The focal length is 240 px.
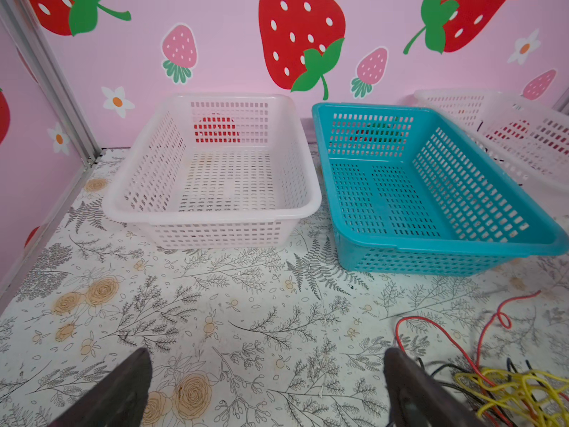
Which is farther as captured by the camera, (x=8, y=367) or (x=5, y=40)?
(x=5, y=40)

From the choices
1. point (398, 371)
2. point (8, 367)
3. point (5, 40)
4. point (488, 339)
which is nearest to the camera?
point (398, 371)

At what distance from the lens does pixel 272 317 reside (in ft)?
0.978

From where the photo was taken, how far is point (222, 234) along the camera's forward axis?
0.319 m

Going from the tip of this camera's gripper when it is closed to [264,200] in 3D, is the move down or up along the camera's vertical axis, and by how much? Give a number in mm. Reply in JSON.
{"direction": "up", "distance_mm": 76}

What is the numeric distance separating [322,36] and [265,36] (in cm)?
11.4

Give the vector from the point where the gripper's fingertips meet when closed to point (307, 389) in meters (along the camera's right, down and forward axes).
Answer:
(0.031, 0.121, 0.158)

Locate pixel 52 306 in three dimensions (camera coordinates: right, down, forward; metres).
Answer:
(-0.298, 0.111, 0.283)

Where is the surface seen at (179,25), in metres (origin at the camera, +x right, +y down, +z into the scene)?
(-0.198, -0.327, 0.449)

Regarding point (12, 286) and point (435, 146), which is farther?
point (435, 146)

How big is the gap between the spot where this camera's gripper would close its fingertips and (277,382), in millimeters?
197

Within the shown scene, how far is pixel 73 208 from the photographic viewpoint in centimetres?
39.8

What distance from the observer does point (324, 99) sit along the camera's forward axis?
581 mm

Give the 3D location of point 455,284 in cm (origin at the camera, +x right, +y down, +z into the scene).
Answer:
(24.4, 9.6, 35.6)

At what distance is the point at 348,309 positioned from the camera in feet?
1.033

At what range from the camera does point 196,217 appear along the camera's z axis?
26.1 centimetres

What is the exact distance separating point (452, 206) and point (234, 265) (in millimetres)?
375

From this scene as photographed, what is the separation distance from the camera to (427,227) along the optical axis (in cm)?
42.8

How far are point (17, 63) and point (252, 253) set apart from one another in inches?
20.04

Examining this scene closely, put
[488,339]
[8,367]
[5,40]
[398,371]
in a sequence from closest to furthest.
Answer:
[398,371] → [8,367] → [488,339] → [5,40]

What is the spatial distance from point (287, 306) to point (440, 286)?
0.222m

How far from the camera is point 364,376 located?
26.3 centimetres

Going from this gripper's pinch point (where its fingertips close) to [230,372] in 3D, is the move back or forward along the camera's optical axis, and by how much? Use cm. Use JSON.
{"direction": "forward", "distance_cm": 16.2}

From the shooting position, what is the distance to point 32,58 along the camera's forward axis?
1.341 feet

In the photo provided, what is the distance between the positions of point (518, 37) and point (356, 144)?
409 millimetres

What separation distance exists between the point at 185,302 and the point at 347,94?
0.539 meters
